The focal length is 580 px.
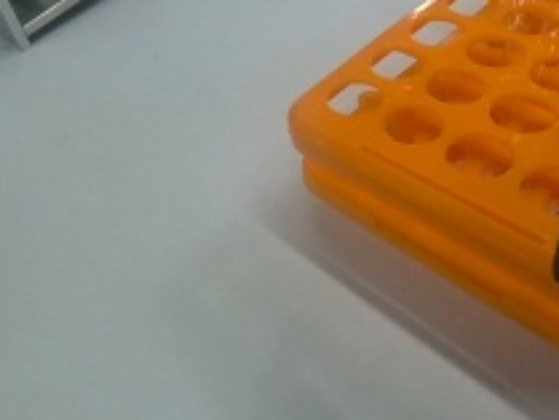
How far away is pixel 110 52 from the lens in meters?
0.323

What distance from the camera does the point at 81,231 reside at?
235 mm

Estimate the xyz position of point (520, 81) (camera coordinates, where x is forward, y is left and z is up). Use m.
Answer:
(0.186, -0.074, 0.040)

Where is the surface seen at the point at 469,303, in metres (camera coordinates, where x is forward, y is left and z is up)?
(0.193, -0.060, -0.029)

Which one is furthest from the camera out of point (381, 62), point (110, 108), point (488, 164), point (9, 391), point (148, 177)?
point (110, 108)

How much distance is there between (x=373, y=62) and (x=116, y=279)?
0.123 meters

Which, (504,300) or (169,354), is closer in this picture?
(504,300)

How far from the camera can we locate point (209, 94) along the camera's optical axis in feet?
0.931

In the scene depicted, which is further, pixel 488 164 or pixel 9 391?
pixel 9 391

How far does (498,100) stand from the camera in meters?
0.182

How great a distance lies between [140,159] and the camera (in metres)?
0.259

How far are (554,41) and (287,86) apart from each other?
4.73 inches

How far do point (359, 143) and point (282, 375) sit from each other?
0.248 ft

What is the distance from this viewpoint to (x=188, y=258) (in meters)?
0.219

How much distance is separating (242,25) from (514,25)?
0.158 m

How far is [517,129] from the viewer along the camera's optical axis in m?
0.177

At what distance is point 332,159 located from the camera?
18.4cm

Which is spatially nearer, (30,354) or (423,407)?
(423,407)

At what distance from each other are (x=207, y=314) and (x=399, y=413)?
0.069 meters

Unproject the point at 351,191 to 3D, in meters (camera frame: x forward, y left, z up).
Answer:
(0.193, -0.023, 0.006)

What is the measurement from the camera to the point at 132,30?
33.6 cm

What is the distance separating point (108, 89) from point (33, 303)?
13.1 cm

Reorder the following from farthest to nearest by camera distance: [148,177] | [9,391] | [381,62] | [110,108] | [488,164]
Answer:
1. [110,108]
2. [148,177]
3. [381,62]
4. [9,391]
5. [488,164]
